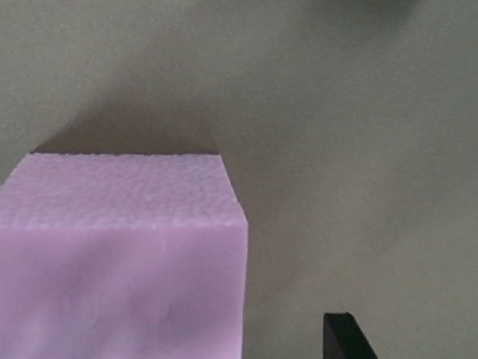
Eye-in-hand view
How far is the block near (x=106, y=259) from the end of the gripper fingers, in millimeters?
It measures 59 mm.
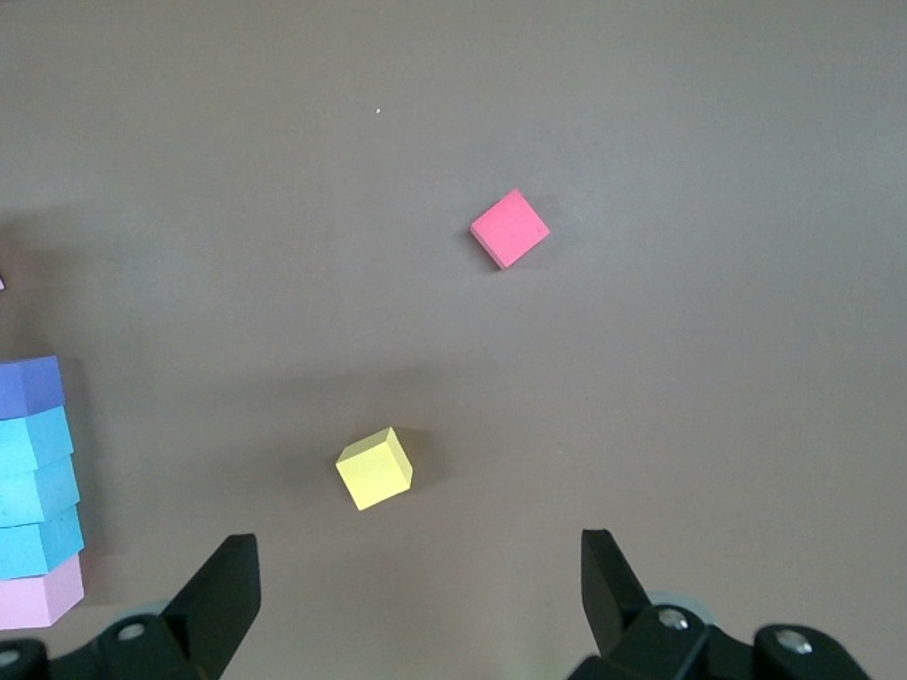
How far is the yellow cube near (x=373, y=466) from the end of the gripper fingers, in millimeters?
It measures 447 mm.
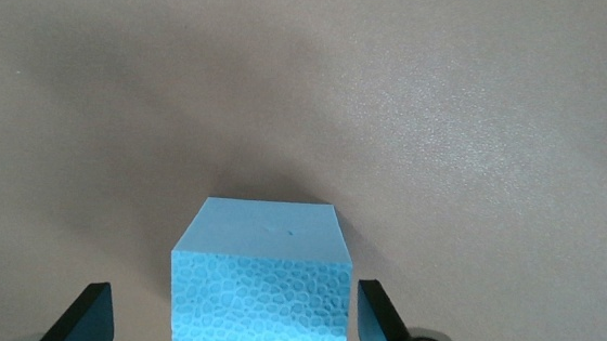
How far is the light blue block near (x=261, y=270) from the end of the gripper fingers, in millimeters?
It measures 31 mm.
